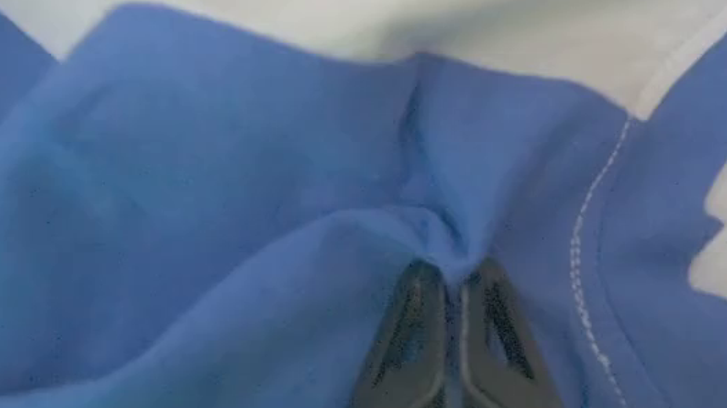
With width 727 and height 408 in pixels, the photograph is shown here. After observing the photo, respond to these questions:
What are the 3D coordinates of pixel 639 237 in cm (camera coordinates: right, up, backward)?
(4.9, -0.6, -11.8)

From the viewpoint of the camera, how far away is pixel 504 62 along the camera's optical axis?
12.9 centimetres

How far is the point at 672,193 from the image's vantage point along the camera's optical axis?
0.400ft

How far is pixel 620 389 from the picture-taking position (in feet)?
0.357

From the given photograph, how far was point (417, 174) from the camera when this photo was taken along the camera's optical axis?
0.120 metres

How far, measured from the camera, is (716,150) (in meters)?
0.124

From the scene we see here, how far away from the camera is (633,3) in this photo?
129 mm

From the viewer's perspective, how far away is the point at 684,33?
129 millimetres

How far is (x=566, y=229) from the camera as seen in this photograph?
117 millimetres

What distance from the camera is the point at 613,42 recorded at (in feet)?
0.425
